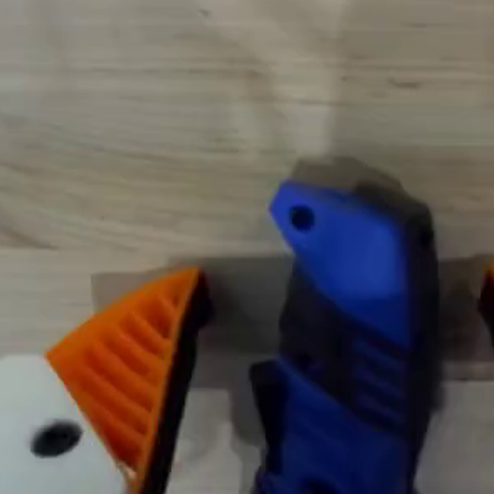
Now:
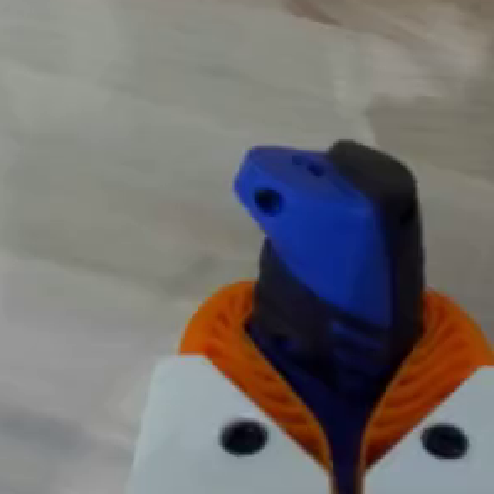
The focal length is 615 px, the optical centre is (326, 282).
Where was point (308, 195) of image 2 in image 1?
moved
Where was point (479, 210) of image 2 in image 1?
hidden
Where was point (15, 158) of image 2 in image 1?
out of view
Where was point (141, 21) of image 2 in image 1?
out of view
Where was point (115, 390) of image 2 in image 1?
out of view
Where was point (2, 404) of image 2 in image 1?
out of view
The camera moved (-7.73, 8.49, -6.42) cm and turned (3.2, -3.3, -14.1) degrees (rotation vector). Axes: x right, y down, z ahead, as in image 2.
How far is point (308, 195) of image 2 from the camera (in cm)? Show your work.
Match in image 1: it moved, so can't triangulate
Depth by eye ≈ 16.1 cm
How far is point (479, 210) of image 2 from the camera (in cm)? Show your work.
Match in image 1: hidden, so can't triangulate
Depth by eye ≈ 27.5 cm
